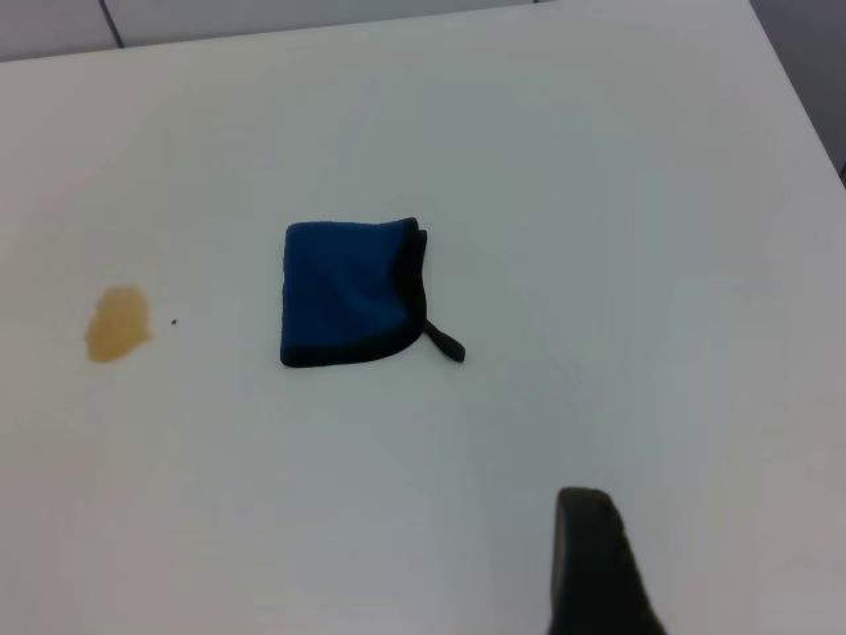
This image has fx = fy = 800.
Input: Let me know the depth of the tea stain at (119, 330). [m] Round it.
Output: 0.60 m
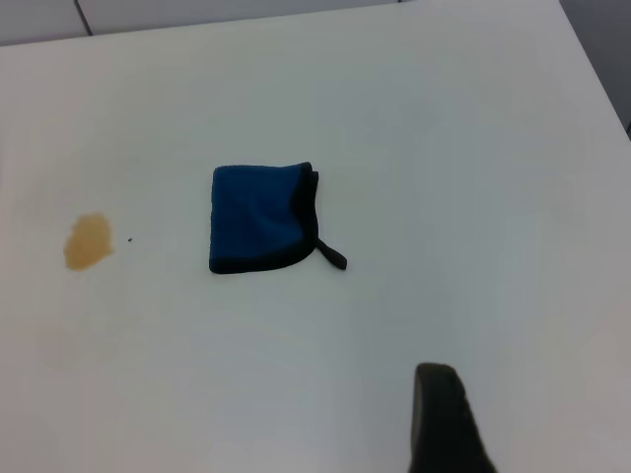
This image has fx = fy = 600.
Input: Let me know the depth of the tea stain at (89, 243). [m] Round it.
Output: 0.60 m
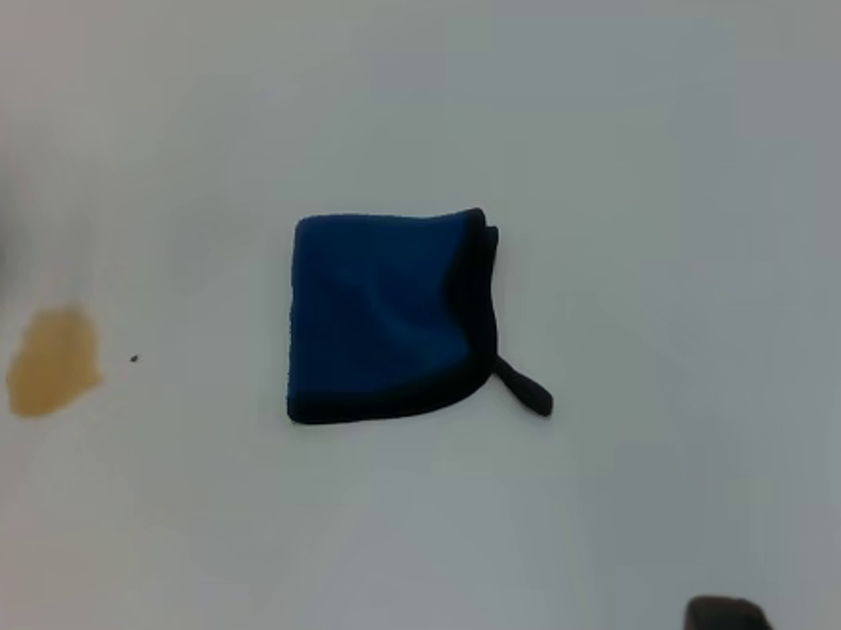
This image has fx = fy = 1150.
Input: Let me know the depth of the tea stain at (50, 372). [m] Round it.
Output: 0.60 m
